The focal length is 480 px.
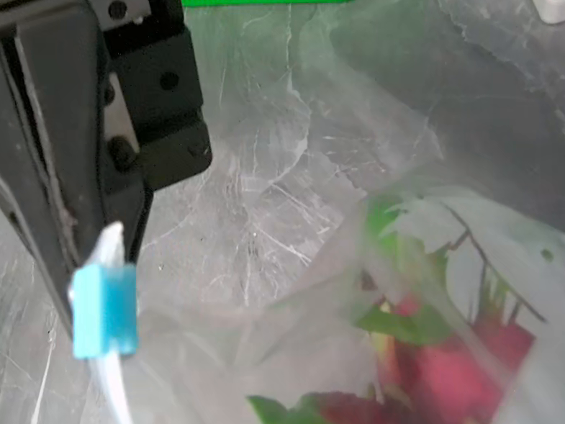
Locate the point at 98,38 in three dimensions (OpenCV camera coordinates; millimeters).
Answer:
(-44, -39, 111)

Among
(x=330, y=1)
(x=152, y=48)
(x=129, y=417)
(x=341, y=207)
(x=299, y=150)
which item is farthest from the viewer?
(x=330, y=1)

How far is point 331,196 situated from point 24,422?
13.33 inches

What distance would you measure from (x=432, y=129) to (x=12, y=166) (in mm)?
388

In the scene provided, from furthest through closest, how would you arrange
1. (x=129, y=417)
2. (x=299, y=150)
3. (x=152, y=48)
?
(x=299, y=150)
(x=152, y=48)
(x=129, y=417)

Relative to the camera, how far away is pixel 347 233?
1.319ft

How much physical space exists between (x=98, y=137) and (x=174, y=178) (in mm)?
60

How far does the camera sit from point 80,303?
0.075 metres

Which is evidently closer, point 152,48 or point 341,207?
point 152,48

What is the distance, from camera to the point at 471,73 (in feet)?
1.482

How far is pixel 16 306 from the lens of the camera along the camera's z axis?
471mm

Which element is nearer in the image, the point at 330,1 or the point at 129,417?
the point at 129,417

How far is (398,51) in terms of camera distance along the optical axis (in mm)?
482

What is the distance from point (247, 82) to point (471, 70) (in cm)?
20.7

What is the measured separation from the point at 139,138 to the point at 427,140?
32.5cm

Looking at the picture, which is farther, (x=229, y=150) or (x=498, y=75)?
(x=229, y=150)

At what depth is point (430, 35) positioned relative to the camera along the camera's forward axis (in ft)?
1.575

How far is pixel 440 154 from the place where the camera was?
42.5cm

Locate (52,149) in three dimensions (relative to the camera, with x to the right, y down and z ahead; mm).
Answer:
(-51, -13, 100)

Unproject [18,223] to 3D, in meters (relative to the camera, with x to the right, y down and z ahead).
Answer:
(-0.058, 0.002, 0.098)

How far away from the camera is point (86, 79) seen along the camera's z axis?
106 millimetres

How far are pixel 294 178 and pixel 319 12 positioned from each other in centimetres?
18.9

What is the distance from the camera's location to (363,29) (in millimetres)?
505
